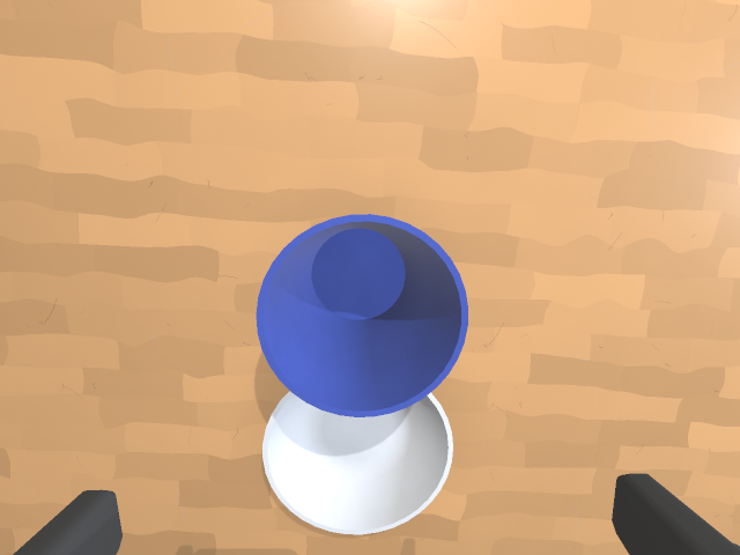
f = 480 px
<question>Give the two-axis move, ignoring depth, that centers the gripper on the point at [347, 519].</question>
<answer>1.1 cm to the left and 14.8 cm down, roughly.</answer>
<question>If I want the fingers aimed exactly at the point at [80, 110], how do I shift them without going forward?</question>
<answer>Needs 15.8 cm to the left and 10.1 cm up to point at the point at [80, 110].</answer>
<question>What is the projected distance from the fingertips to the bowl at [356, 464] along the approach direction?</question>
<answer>Around 19.3 cm forward.</answer>
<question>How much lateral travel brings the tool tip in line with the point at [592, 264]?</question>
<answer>Close to 14.5 cm to the right.</answer>
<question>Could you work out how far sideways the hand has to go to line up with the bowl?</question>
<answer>It's 0.5 cm to the left.</answer>
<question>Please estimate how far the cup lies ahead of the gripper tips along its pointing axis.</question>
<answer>About 19.5 cm.</answer>
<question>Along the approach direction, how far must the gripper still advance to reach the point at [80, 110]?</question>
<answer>Approx. 19.7 cm.</answer>
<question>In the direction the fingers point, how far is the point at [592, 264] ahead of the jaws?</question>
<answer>20.3 cm along the approach axis.</answer>
